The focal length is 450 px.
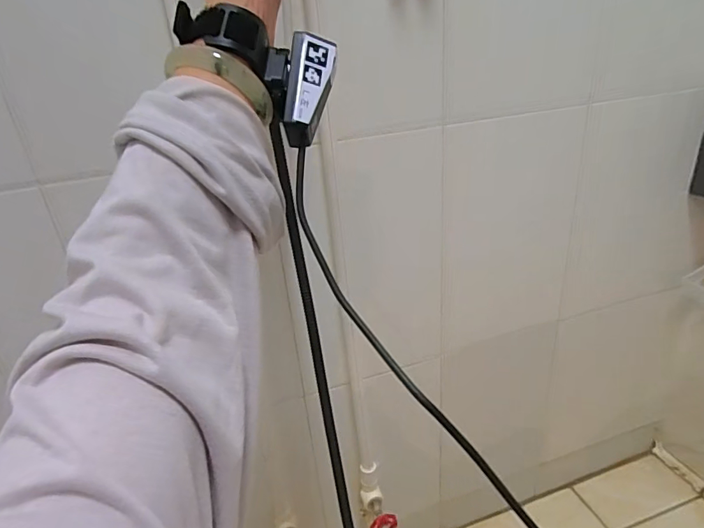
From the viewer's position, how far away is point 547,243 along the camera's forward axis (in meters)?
0.792

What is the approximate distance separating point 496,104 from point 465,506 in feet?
2.844

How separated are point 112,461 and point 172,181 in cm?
13.1

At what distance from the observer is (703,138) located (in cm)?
81.7

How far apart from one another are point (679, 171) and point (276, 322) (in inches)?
31.54

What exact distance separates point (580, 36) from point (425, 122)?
0.849 ft

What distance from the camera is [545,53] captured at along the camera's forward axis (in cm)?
64.8

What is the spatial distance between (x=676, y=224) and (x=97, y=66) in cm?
102.2

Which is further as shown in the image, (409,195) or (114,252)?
(409,195)

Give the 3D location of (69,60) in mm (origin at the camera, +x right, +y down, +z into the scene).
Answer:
(-330, -238, 529)

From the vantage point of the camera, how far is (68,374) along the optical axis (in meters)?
0.168

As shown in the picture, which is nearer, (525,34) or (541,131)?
(525,34)

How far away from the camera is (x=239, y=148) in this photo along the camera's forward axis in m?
0.245

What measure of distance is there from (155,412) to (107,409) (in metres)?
0.016

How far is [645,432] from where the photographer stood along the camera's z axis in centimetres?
120.6

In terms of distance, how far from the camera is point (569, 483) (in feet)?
3.758

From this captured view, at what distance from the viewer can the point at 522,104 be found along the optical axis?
67.7 cm

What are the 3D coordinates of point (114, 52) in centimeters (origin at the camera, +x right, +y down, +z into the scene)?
(-30.1, -26.8, 57.3)

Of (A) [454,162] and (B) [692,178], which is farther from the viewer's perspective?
(B) [692,178]

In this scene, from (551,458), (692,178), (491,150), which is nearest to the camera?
(491,150)

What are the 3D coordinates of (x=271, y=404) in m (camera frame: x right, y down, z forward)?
(-0.126, 0.219, 0.705)

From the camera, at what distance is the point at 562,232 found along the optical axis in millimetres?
793

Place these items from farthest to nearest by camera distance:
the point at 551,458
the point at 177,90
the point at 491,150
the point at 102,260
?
the point at 551,458
the point at 491,150
the point at 177,90
the point at 102,260
